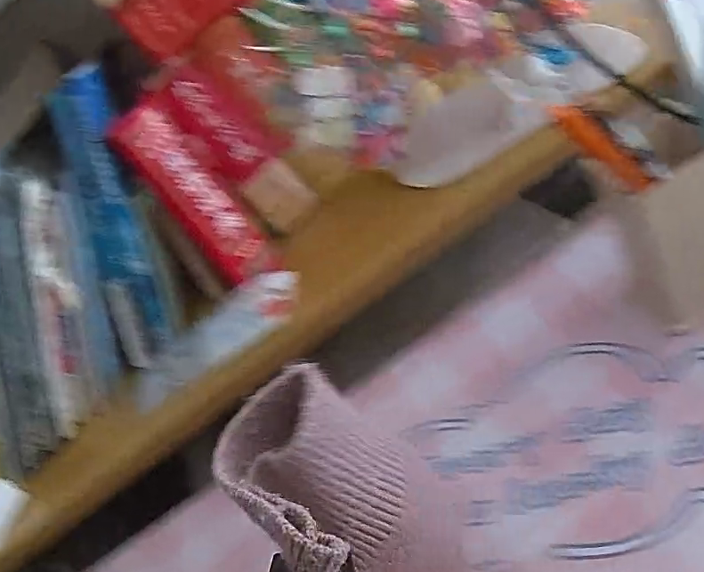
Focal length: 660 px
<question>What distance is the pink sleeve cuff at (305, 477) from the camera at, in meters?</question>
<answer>Its depth is about 0.151 meters.</answer>
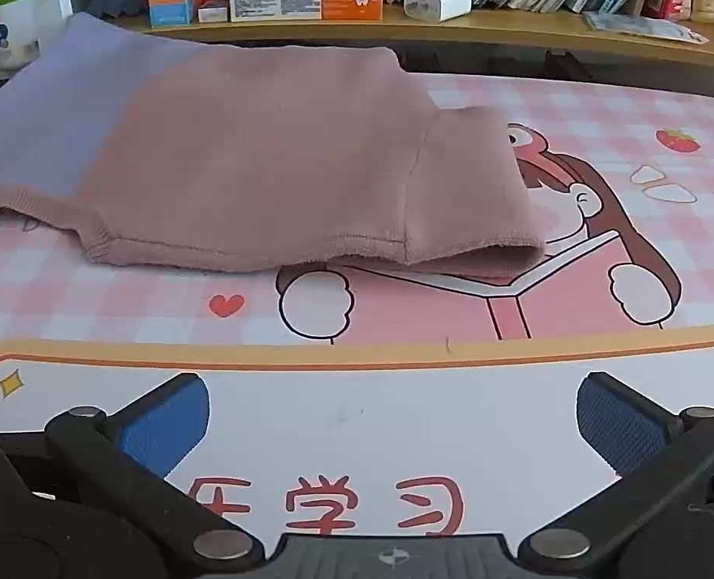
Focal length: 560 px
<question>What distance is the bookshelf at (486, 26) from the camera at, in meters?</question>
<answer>Its depth is about 0.476 meters.</answer>
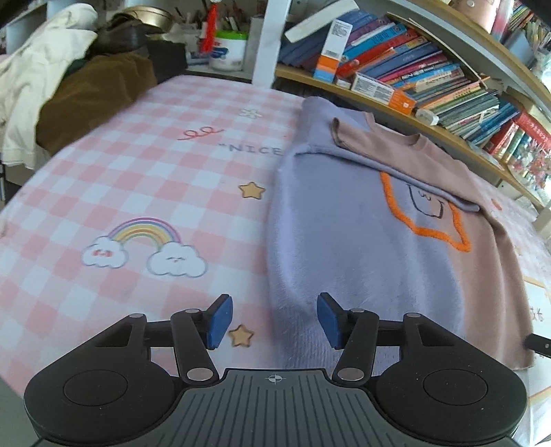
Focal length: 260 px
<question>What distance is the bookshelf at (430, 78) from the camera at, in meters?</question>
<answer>Its depth is about 0.433 meters.</answer>
